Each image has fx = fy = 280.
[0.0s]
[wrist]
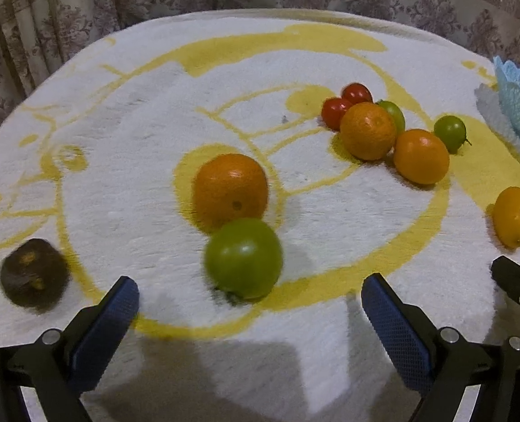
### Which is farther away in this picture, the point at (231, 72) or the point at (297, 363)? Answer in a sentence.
The farther one is the point at (231, 72).

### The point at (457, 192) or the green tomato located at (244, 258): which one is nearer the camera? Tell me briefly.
The green tomato located at (244, 258), I think.

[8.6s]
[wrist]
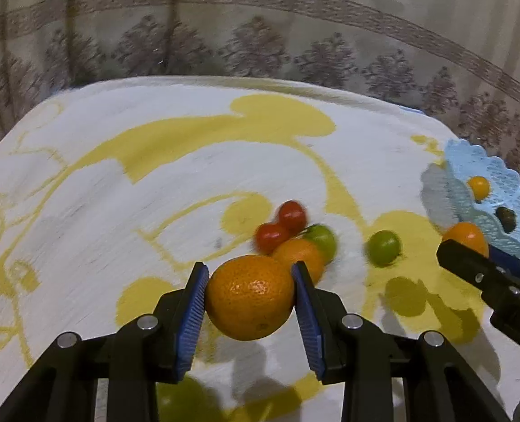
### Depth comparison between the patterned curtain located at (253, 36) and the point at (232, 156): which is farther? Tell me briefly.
the patterned curtain located at (253, 36)

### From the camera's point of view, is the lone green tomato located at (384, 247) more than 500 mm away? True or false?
false

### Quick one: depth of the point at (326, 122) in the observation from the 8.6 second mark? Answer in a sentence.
The depth is 392 mm.

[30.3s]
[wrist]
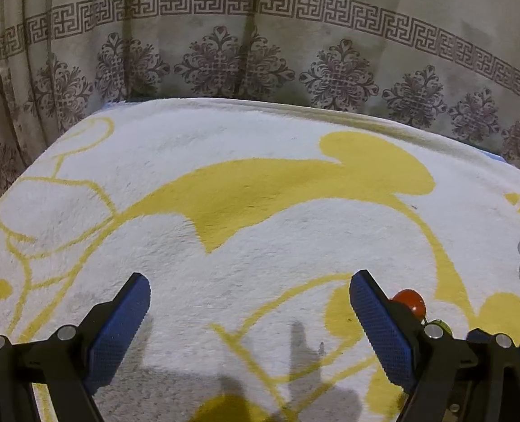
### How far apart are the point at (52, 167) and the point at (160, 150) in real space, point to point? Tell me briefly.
Looks like 133 mm.

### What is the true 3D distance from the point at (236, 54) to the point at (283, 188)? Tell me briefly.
Around 277 mm.

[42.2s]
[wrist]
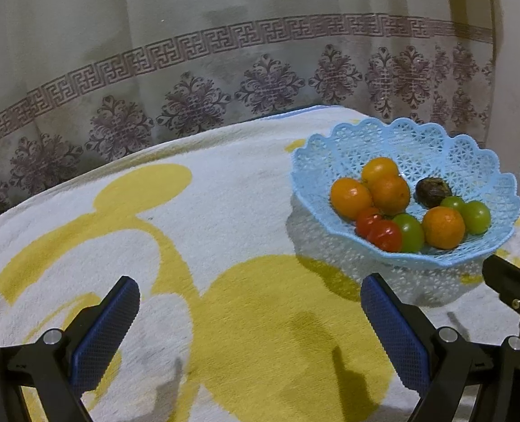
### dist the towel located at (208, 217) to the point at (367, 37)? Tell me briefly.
Straight line: 471 mm.

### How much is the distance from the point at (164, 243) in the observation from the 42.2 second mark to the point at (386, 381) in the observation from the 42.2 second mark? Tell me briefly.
About 234 mm.

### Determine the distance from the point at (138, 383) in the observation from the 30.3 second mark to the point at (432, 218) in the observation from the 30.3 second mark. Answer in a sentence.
It's about 290 mm.

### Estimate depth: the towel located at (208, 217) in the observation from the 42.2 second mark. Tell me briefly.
Estimated at 292 mm.

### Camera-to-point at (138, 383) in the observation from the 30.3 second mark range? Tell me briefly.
124 mm, roughly.

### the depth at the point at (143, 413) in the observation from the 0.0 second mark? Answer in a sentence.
That's 87 mm.

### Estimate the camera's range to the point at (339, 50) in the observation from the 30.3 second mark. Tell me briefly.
About 377 mm from the camera.

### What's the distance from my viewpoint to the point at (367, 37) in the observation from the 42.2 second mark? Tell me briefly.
Approximately 446 mm.

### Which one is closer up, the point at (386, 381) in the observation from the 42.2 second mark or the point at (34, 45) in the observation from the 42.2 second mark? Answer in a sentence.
The point at (386, 381) in the observation from the 42.2 second mark sits closer.

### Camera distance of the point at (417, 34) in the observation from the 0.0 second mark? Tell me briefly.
Maybe 356 mm.

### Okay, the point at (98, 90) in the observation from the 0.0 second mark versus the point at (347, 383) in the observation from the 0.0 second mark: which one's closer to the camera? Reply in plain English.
The point at (347, 383) in the observation from the 0.0 second mark.

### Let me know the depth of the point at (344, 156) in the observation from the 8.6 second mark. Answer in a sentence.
I'd say 334 mm.

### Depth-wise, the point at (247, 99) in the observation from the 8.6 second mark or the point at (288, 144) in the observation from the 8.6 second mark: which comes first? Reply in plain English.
The point at (288, 144) in the observation from the 8.6 second mark, it seems.

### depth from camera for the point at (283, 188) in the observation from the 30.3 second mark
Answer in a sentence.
That's 252 mm.

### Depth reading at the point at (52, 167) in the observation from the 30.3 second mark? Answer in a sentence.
The camera is 245 mm from the point at (52, 167) in the observation from the 30.3 second mark.

